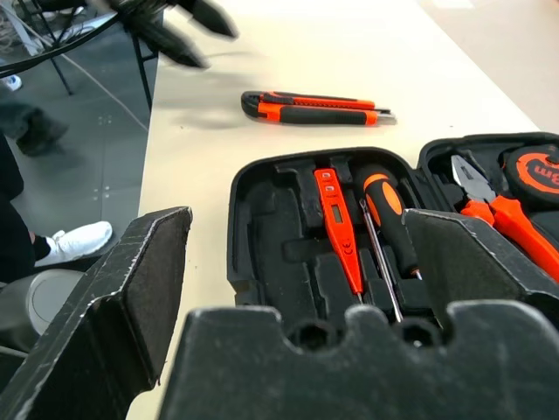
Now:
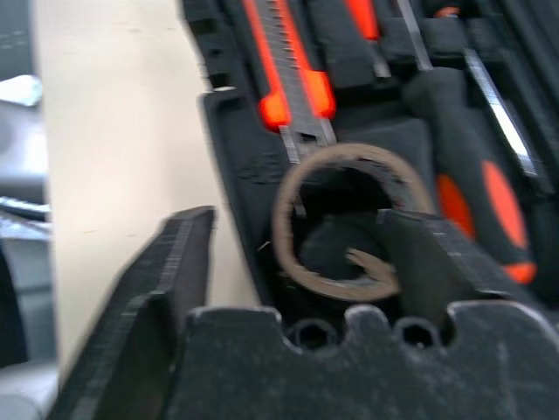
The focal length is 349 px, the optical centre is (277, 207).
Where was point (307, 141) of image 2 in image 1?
hidden
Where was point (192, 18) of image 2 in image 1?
[233, 278]
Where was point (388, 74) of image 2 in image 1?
hidden
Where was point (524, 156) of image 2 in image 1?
hidden
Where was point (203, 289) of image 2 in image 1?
on the gripper
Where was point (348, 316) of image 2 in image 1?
on the gripper
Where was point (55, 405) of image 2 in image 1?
on the gripper
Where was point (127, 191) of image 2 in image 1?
hidden
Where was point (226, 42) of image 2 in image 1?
[254, 297]
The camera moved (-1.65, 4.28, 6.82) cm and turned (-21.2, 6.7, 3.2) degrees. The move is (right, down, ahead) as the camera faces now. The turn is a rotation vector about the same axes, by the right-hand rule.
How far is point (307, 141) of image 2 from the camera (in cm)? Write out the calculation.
Match in image 1: hidden, so can't triangulate
Depth by eye ≈ 13.8 cm
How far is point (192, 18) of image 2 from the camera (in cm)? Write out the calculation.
Match in image 1: (233, 278)
Lens distortion: small
Without the rotation = (233, 278) rotated by (21.2, -6.7, -3.2) degrees = (191, 151)
Shift in y = 151 - 18 = 133 px
Pixels from centre = 151 - 207 = -56 px
Depth = (focal length * move down - pixels from centre * move ahead) / shift = (349 * 4.28 - (-56) * 6.82) / 133 = (1493.72 - (-381.92)) / 133 = 1875.64 / 133 = 14.1 cm
